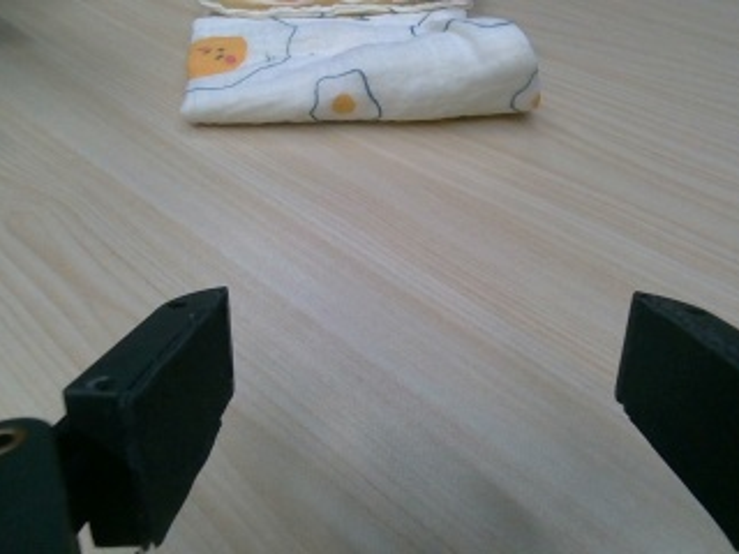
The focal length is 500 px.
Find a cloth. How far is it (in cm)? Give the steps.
Location: (361, 63)
Endpoints: (188, 62), (536, 62)
Size in the image = 536 - 188 = 348 px
Actual size ≈ 15.3 cm
Distance = focal length * actual size / size in the image = 500 * 15.3 / 348 = 22.0 cm
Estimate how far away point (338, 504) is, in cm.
12.1
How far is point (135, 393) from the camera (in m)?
0.063
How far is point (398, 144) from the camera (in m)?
0.216
